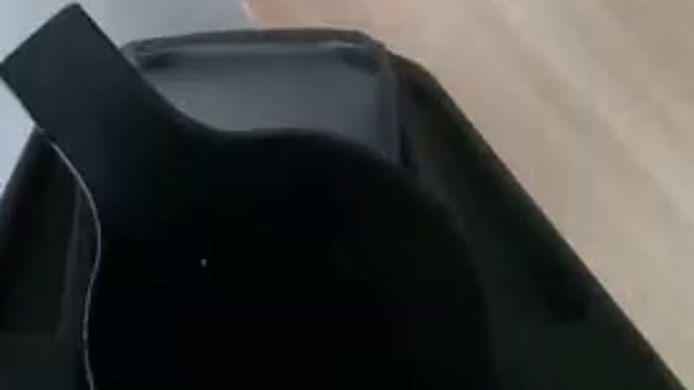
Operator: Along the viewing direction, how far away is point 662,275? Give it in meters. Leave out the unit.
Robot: 0.433
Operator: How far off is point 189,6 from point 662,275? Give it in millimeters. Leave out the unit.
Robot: 1073
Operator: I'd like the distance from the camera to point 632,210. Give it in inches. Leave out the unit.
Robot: 17.5
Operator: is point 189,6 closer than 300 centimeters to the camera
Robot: yep
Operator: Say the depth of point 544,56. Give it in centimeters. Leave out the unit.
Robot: 47.4
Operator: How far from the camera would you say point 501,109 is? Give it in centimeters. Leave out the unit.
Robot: 47.0
